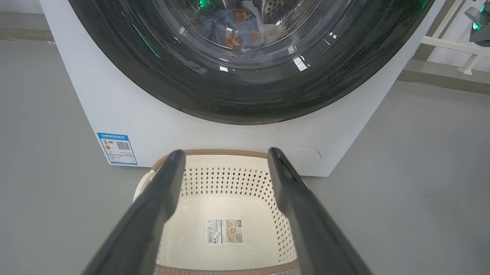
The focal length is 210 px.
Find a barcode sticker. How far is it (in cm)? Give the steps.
Position in the image: (224, 229)
Endpoints: (206, 232), (242, 230)
Size in pixels = √((242 - 206)² + (232 - 230)²) = 36 px
Actual size ≈ 7.7 cm
Depth = focal length × actual size / size in pixels = 210 × 7.7 / 36 = 44.9 cm
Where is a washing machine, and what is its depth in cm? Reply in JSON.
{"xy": [234, 60], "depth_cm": 35.4}
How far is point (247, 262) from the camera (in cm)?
39.7
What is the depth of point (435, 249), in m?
0.45
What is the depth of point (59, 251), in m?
0.37
